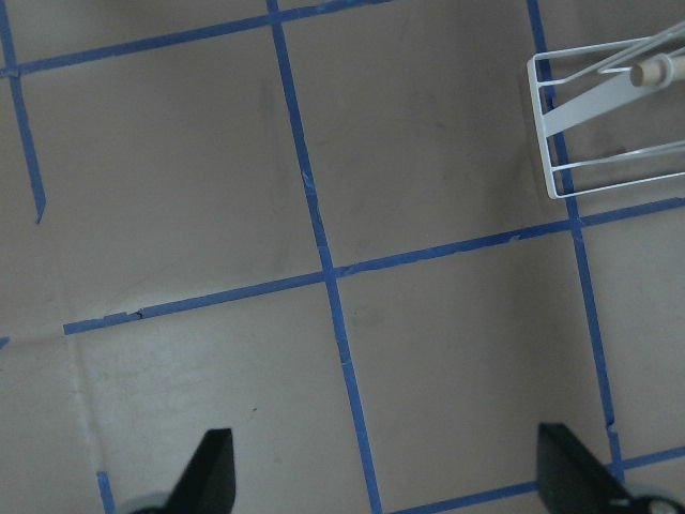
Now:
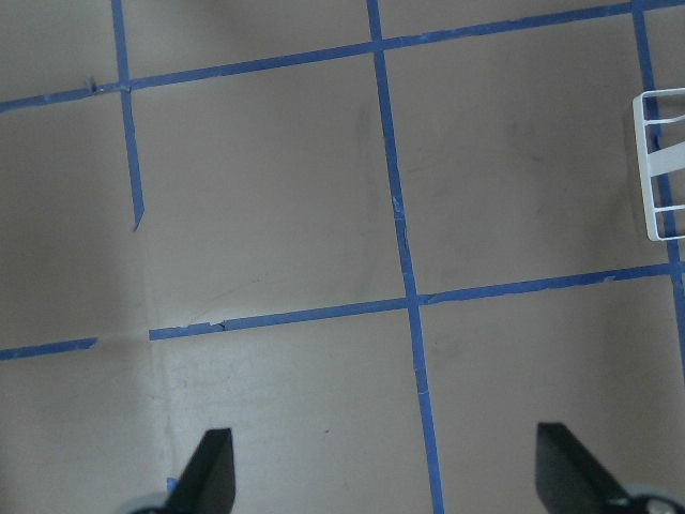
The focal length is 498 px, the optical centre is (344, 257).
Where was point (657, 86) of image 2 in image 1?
[549, 47]
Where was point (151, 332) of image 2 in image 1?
[65, 327]
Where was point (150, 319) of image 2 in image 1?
[63, 314]
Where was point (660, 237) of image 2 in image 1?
[559, 194]
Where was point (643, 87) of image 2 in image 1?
[536, 49]
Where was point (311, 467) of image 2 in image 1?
[242, 445]
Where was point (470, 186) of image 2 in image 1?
[377, 157]
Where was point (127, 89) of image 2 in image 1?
[16, 74]
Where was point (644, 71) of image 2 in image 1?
[536, 33]
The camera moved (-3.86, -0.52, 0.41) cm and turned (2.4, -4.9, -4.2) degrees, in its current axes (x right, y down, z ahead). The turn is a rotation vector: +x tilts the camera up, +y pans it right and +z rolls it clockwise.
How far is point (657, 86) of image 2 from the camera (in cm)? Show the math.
Match in image 1: (549, 47)
Lens distortion: small
With the camera's turn undone = (549, 47) rotated by (-2.4, 4.9, 4.2) degrees = (612, 81)
Disparity in x = 612 − 657 = -45 px
Pixels from centre = 612 − 344 = 268 px
Depth = (focal length × move right − pixels from centre × move ahead) / disparity = (498 × (-3.86) − 268 × 0.41) / (-45) = (-1922.28 − 109.88) / (-45) = -2032.16 / (-45) = 45.2 cm
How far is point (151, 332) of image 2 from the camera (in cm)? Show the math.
Match in image 1: (65, 327)
Lens distortion: small
With the camera's turn undone = (65, 327) rotated by (-2.4, 4.9, 4.2) degrees = (112, 327)
Disparity in x = 112 − 151 = -39 px
Pixels from centre = 112 − 344 = -232 px
Depth = (focal length × move right − pixels from centre × move ahead) / disparity = (498 × (-3.86) − (-232) × 0.41) / (-39) = (-1922.28 − (-95.12)) / (-39) = -1827.16 / (-39) = 46.9 cm
